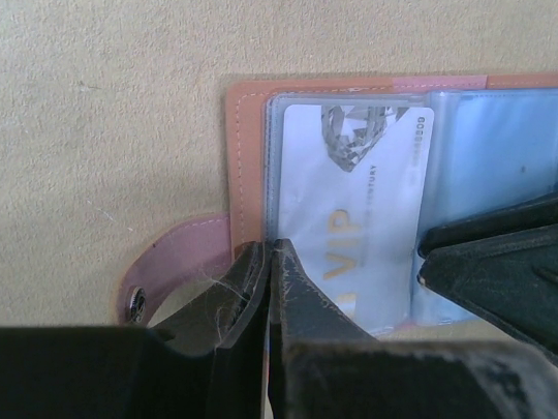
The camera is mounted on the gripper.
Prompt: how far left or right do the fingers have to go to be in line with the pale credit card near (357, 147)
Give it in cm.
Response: Around 2.9 cm right.

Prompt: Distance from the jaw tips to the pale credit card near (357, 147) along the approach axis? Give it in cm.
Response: 2.7 cm.

